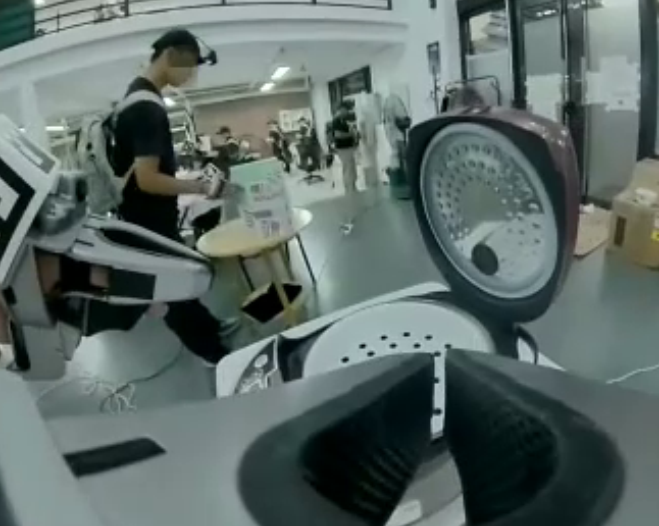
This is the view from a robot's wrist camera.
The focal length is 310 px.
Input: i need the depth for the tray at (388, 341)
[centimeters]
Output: 47.3 centimeters
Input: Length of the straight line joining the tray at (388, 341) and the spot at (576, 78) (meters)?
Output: 3.325 meters
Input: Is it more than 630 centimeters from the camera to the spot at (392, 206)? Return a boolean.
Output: False
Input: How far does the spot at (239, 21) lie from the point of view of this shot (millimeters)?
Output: 3283 millimeters
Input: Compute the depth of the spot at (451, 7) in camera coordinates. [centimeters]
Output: 298.2 centimeters
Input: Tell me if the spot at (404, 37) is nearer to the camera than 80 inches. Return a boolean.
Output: False
